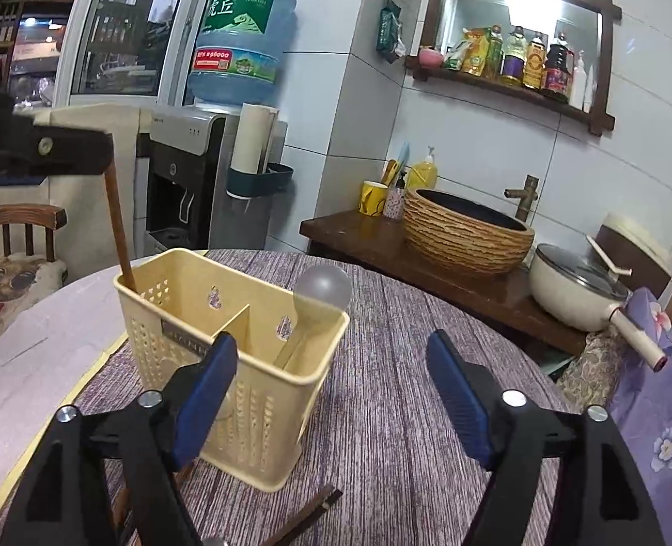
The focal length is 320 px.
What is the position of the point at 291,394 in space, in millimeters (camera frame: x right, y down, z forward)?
(-21, 59, 146)

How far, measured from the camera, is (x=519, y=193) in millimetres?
825

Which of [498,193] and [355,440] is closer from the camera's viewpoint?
[355,440]

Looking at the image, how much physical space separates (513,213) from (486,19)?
0.72 m

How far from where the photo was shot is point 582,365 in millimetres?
541

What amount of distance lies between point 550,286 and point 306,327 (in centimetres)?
61.5

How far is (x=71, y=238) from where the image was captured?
70.0 centimetres

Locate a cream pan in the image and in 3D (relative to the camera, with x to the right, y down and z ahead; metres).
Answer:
(578,291), at (0.504, 0.047, 0.520)

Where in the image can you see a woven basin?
[464, 233]

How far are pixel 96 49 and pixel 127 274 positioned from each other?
93.1 centimetres

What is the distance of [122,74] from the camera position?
26.31 inches

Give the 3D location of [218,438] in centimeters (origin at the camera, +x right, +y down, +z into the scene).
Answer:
(-8.3, 12.0, 19.5)

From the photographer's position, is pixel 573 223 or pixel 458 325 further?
pixel 573 223

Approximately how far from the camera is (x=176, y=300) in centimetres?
23.0

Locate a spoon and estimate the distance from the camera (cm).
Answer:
(323, 288), 20.2 cm

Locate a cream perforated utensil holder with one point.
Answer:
[232, 331]

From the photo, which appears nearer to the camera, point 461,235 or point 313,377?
point 313,377

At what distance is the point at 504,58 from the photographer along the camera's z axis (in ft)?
2.43

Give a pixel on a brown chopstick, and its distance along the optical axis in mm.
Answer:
(116, 223), 157 mm

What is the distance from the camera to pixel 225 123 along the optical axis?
66.9 cm

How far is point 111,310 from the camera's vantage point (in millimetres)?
340

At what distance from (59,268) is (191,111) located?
1.704 ft

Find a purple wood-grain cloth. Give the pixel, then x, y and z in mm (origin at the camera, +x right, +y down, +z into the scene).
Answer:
[408,358], at (98, 116, 414)
